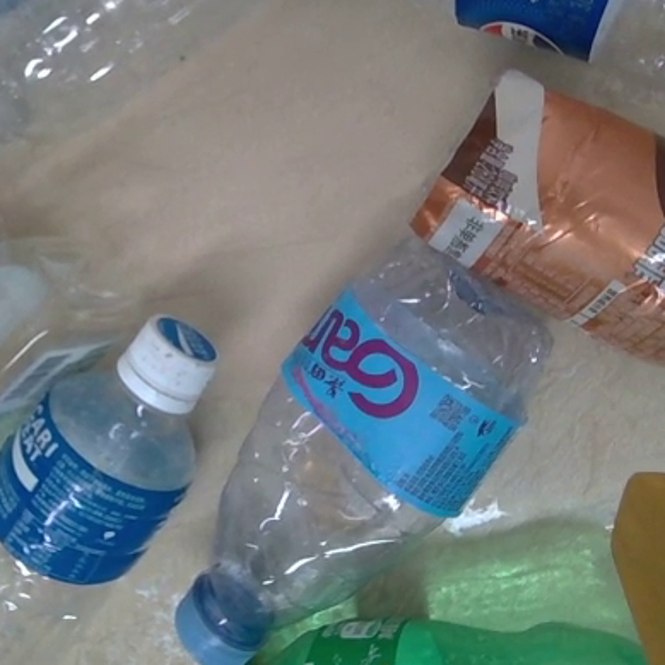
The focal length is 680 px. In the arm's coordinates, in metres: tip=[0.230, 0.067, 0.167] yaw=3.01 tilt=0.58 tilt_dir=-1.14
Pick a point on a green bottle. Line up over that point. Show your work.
Green bottle: at (472, 650)
Going straight down, the gripper lands at: (408, 384)
Offset right in the picture ≈ 0.016 m
Offset up in the picture ≈ -0.082 m
Picture right, in the arm's axes = (cos(yaw), sin(yaw)) = (cos(3.01), sin(3.01)) = (-0.991, 0.131)
Picture up, in the arm's axes = (-sin(yaw), cos(yaw)) = (-0.131, -0.991)
Move = offset right × picture right + offset up × picture up = 0.016 × (-0.991, 0.131) + (-0.082) × (-0.131, -0.991) = (-0.005, 0.083) m
New position = tip + move = (0.230, 0.067) + (-0.005, 0.083) = (0.225, 0.150) m
Length of the move = √((-0.005)² + 0.083²) = 0.083 m
Lined up before the move (within 0.02 m)? 0.083 ≥ 0.02, so no
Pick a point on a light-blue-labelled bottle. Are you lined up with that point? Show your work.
Light-blue-labelled bottle: at (395, 438)
Going straight down, the gripper lands at: (408, 384)
Offset right in the picture ≈ -0.004 m
Offset up in the picture ≈ -0.016 m
Picture right, in the arm's axes = (cos(yaw), sin(yaw)) = (cos(3.01), sin(3.01)) = (-0.991, 0.131)
Picture up, in the arm's axes = (-sin(yaw), cos(yaw)) = (-0.131, -0.991)
Move = offset right × picture right + offset up × picture up = -0.004 × (-0.991, 0.131) + (-0.016) × (-0.131, -0.991) = (0.006, 0.015) m
New position = tip + move = (0.230, 0.067) + (0.006, 0.015) = (0.236, 0.082) m
Length of the move = √(0.006² + 0.015²) = 0.016 m
Lined up (within 0.02 m)? 0.016 < 0.02, so yes
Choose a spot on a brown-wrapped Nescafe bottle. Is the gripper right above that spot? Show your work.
Brown-wrapped Nescafe bottle: at (626, 240)
Going straight down, the gripper lands at: (408, 384)
Offset right in the picture ≈ 0.055 m
Offset up in the picture ≈ 0.041 m
Picture right, in the arm's axes = (cos(yaw), sin(yaw)) = (cos(3.01), sin(3.01)) = (-0.991, 0.131)
Picture up, in the arm's axes = (-sin(yaw), cos(yaw)) = (-0.131, -0.991)
Move = offset right × picture right + offset up × picture up = 0.055 × (-0.991, 0.131) + 0.041 × (-0.131, -0.991) = (-0.060, -0.033) m
New position = tip + move = (0.230, 0.067) + (-0.060, -0.033) = (0.170, 0.034) m
Length of the move = √((-0.060)² + (-0.033)²) = 0.068 m
Lined up (within 0.02 m)? 0.068 ≥ 0.02, so no
